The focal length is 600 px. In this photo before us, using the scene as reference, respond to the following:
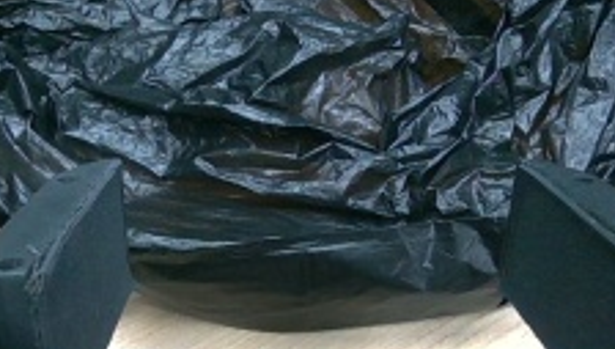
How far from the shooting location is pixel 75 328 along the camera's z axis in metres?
0.077

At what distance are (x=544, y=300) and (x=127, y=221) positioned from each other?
0.081 metres

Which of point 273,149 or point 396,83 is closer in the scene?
point 273,149

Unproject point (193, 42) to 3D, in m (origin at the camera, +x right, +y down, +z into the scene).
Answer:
(-0.029, -0.034, 0.153)

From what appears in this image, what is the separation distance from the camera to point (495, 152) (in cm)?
14.1

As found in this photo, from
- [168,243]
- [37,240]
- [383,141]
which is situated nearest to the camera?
[37,240]

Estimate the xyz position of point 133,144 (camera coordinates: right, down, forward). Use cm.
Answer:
(-4.2, -0.7, 14.0)

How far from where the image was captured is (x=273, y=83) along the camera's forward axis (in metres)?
0.141

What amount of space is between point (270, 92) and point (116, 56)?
0.047 m

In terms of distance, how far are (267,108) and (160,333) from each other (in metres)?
0.057

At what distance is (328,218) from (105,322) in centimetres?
5.7

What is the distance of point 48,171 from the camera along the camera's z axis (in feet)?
0.439

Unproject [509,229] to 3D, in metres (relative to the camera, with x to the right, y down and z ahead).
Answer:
(0.034, 0.009, 0.103)

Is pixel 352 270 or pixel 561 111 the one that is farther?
pixel 561 111

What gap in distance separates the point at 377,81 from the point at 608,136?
5.5cm

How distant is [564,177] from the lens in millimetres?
94

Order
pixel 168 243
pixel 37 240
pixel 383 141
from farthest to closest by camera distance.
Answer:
pixel 383 141 > pixel 168 243 > pixel 37 240

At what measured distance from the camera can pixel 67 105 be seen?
145mm

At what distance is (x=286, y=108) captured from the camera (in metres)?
0.143

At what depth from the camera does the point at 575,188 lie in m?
0.090

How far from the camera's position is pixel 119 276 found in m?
0.096

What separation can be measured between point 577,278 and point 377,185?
5.5 centimetres

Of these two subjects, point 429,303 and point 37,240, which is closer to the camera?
point 37,240
